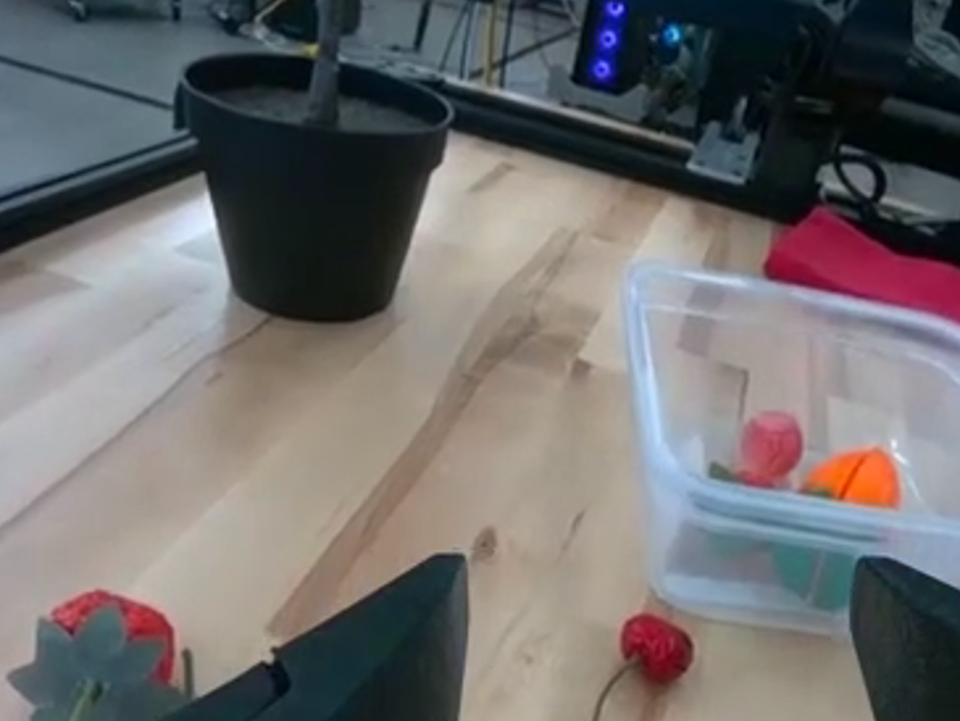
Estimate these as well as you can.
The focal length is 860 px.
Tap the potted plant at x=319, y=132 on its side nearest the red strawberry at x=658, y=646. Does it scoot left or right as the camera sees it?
left
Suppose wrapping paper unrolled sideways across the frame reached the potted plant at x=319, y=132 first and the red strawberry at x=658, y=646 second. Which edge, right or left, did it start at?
left
